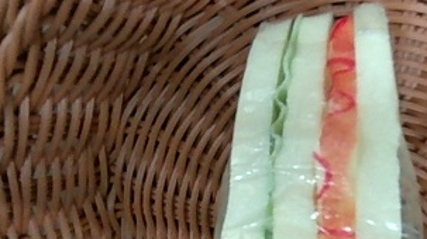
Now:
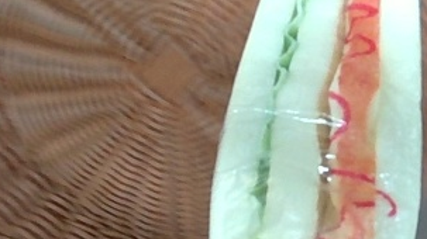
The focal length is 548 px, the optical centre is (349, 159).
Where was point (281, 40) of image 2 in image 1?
moved
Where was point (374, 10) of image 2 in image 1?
moved
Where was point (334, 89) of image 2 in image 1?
moved
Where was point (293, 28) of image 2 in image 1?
moved
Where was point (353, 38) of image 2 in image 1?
moved
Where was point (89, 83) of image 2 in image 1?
hidden
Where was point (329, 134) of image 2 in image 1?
moved
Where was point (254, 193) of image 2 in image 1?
moved
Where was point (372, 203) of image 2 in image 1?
moved
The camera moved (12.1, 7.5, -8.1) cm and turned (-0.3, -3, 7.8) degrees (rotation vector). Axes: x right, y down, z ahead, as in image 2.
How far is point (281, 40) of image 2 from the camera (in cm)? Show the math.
Same point in image 1: it moved, so can't triangulate
Estimated depth ≈ 15.1 cm
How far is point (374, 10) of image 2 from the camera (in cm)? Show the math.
Same point in image 1: it moved, so can't triangulate
Estimated depth ≈ 15.2 cm
